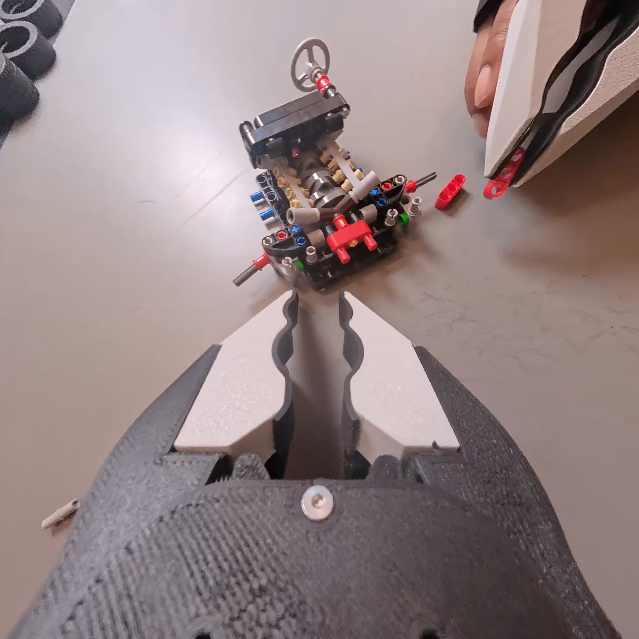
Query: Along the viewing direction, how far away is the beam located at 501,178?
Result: 5.2 inches.
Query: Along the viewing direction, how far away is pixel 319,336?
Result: 6.1 inches.
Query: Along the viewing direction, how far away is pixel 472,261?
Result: 6.4 inches.
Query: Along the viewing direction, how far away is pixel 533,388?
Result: 5.6 inches.
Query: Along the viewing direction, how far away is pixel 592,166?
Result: 6.8 inches.
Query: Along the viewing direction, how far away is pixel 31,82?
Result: 8.1 inches.
